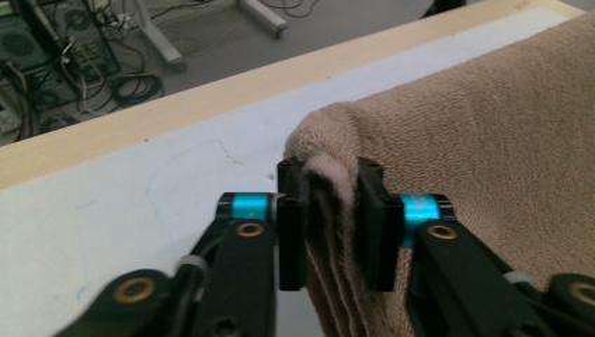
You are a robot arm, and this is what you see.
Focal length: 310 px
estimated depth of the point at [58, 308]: 18.6 centimeters.
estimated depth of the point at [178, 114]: 31.1 centimeters.
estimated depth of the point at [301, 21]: 169.5 centimeters.
